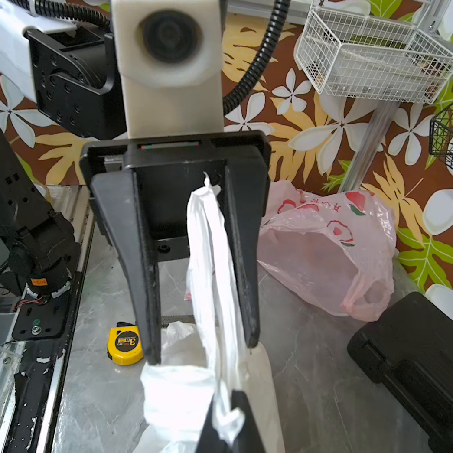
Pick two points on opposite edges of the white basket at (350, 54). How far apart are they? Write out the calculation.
True size ≈ 29.6 cm
Edges: (300, 37), (444, 84)
Apparent size = sqrt((444 - 300)^2 + (84 - 37)^2) = 151 px
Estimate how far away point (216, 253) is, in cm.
11.6
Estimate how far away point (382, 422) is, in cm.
45.0
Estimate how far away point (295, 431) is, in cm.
42.6
